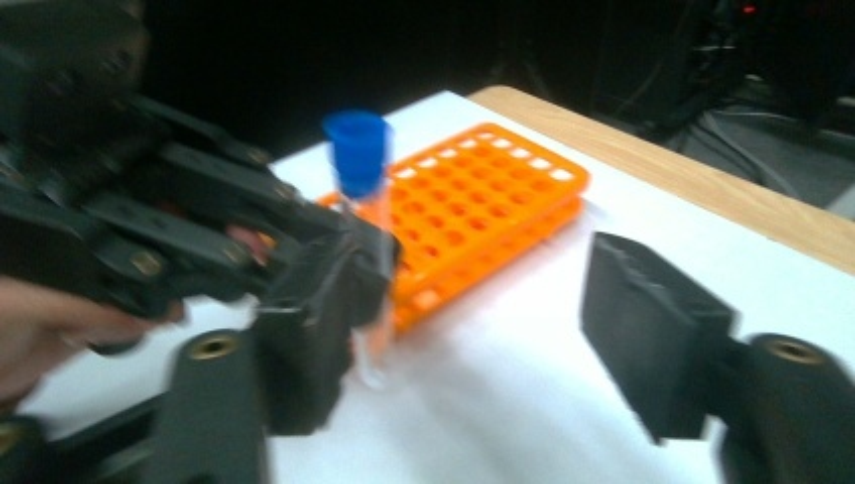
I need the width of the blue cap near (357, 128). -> Roughly 0.014 meters.
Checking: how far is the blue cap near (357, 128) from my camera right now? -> Roughly 0.115 meters.
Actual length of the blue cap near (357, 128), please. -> Roughly 0.023 meters.
